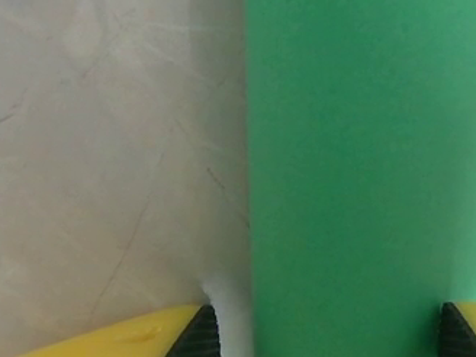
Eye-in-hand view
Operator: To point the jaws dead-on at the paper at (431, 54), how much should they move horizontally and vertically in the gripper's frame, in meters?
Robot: Right: 0.017 m, up: 0.040 m.
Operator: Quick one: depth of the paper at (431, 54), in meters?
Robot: 0.093 m.
